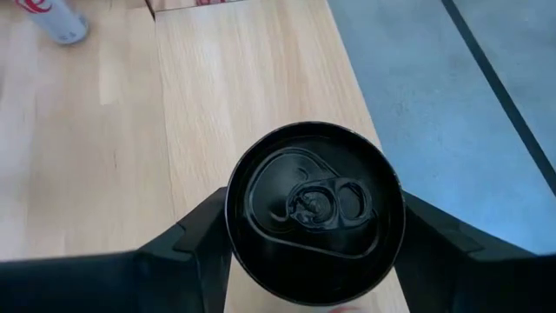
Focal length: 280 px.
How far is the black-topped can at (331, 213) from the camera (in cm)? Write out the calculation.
Physical size ≈ 5.6 cm
Endpoints: (226, 213), (404, 213)
Size in pixels = 404 - 226 = 178 px
Distance = focal length · physical size / size in pixels = 280 · 5.6 / 178 = 8.8 cm
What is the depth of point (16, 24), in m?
0.474
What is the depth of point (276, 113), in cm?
27.4
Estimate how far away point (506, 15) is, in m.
1.618
